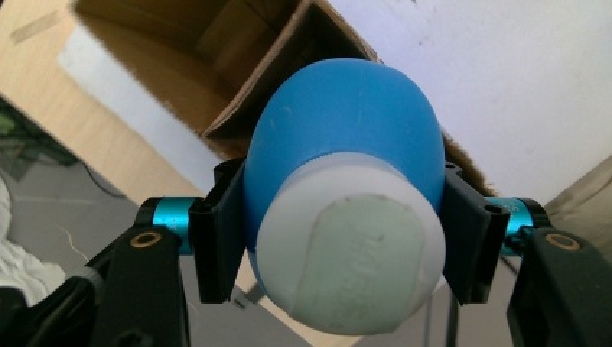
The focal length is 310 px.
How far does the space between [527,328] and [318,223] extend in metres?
0.054

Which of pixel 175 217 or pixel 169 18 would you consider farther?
pixel 169 18

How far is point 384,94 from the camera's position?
0.284ft

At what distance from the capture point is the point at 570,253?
0.065 metres

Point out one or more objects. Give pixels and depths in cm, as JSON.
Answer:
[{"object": "bottle", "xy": [339, 165], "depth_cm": 6.5}]

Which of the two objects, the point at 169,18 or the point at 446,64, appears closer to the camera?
the point at 169,18

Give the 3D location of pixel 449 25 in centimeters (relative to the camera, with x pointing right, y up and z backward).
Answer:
(13.7, 14.2, -29.7)

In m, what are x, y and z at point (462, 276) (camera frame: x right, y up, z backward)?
(0.042, -0.028, -0.083)

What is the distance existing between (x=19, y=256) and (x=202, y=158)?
56.66 inches

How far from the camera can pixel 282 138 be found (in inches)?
3.35

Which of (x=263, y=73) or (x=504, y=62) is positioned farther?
(x=504, y=62)

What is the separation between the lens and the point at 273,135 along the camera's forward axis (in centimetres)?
8.7

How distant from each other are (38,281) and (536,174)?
5.737ft

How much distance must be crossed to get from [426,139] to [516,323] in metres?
0.050

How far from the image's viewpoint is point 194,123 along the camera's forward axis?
0.594 feet

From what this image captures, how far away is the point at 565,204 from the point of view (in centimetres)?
33.7

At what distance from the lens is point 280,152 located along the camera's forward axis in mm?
84

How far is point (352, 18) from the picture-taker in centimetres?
30.3
